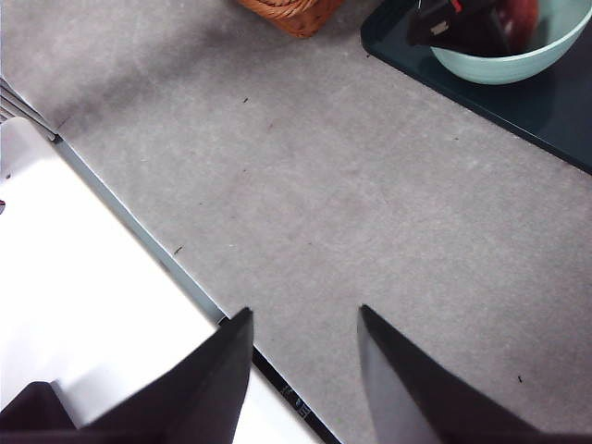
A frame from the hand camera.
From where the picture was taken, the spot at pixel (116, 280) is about 35.7 cm away.
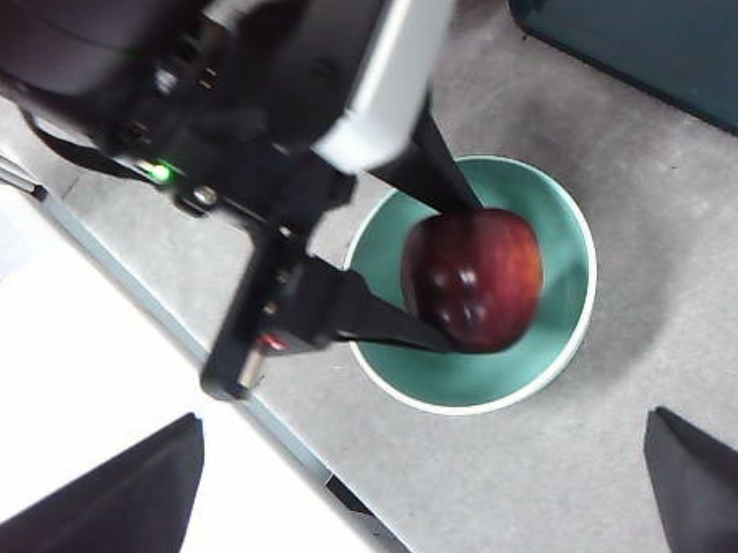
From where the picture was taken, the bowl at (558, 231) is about 32.7 cm away.
